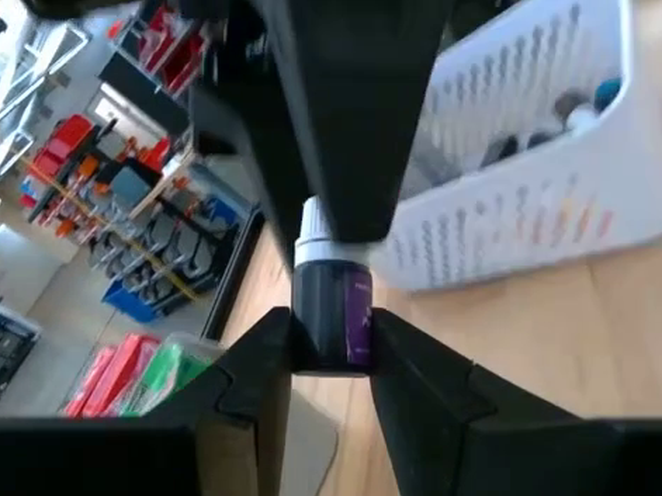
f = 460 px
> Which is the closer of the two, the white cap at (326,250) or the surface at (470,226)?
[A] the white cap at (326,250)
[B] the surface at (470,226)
A
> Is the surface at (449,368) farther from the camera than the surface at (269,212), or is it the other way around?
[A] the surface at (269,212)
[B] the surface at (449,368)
A
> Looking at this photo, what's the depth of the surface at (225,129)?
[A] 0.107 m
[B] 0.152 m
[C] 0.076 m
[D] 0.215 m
B
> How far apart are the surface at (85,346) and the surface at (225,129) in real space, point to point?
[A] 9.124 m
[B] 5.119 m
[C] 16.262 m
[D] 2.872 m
B
